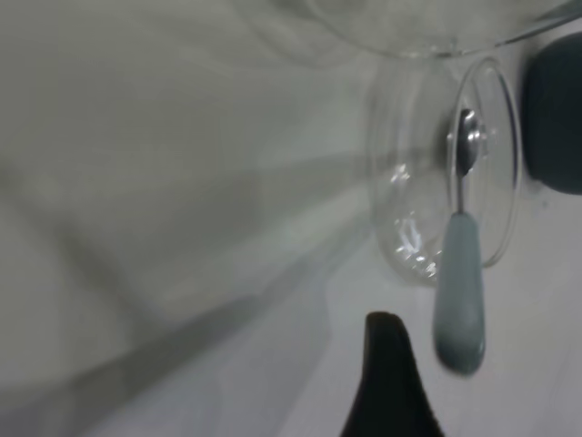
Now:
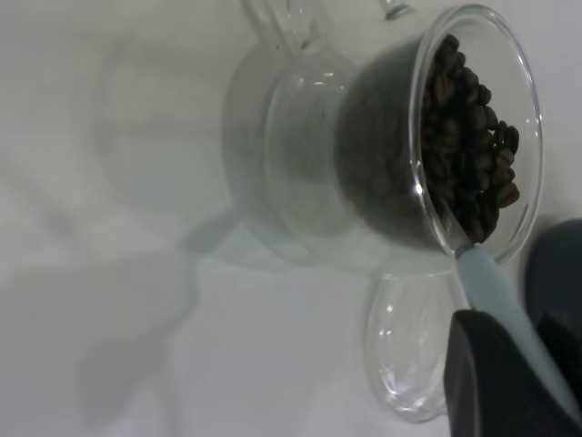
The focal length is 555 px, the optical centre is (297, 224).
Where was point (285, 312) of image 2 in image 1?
[284, 139]
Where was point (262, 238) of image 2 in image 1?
[239, 12]
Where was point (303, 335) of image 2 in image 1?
[309, 174]
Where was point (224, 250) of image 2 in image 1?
[183, 25]
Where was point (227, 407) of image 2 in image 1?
[222, 283]
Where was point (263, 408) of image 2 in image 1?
[270, 281]
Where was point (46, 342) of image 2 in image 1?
out of view
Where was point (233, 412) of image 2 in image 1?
[231, 291]
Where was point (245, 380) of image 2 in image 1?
[242, 241]
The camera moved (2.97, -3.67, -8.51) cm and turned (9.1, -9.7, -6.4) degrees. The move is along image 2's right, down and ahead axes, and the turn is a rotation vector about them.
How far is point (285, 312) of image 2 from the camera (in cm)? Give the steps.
Same point in image 1: (284, 139)
Lens distortion: small
Without the rotation = (284, 139) rotated by (-9.1, 9.7, 6.4) degrees = (383, 232)
Disparity in x = 383 - 285 = 98 px
Pixels from centre = 383 - 297 = 86 px
Depth = (focal length · move right - pixels from centre · move ahead) / disparity = (555 · 2.97 - 86 · (-8.51)) / 98 = (1648.35 - (-731.86)) / 98 = 2380.21 / 98 = 24.3 cm
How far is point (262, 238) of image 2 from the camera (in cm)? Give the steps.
Same point in image 1: (239, 12)
Lens distortion: small
Without the rotation = (239, 12) rotated by (-9.1, 9.7, 6.4) degrees = (352, 108)
Disparity in y = 108 - 238 = -130 px
Pixels from centre = 108 - 224 = -116 px
Depth = (focal length · move down - pixels from centre · move ahead) / disparity = (555 · (-3.67) - (-116) · (-8.51)) / (-130) = (-2036.85 - 987.16) / (-130) = -3024.01 / (-130) = 23.3 cm
